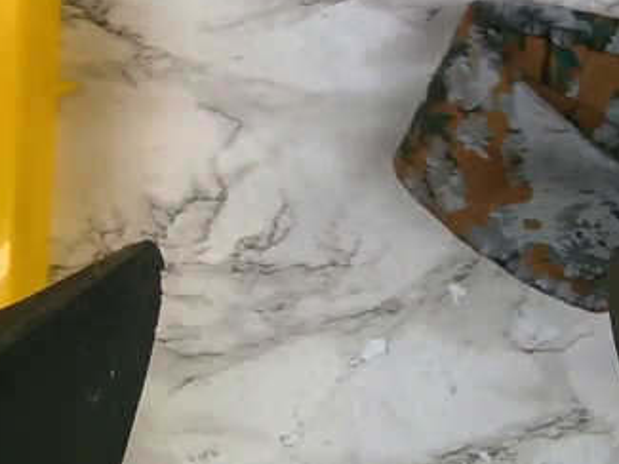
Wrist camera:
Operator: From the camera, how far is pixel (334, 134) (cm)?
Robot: 28.5cm
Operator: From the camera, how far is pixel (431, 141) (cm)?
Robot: 24.2cm
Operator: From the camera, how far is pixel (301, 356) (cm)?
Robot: 31.5cm
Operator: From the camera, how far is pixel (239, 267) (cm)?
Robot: 30.5cm
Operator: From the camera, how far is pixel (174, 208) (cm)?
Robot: 30.0cm
